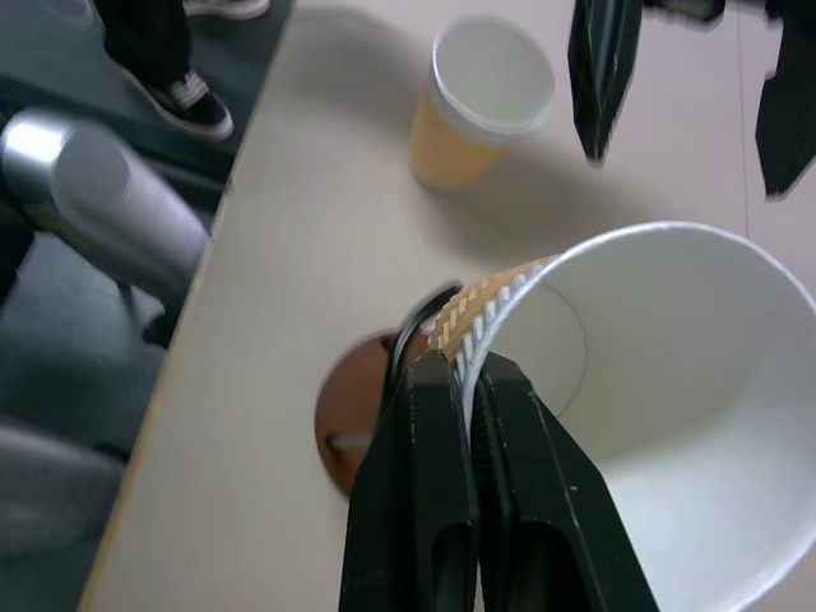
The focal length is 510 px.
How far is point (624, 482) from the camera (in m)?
0.122
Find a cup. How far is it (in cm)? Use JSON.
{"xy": [491, 82], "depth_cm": 31.0}
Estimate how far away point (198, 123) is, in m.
1.044
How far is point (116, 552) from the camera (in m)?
0.245
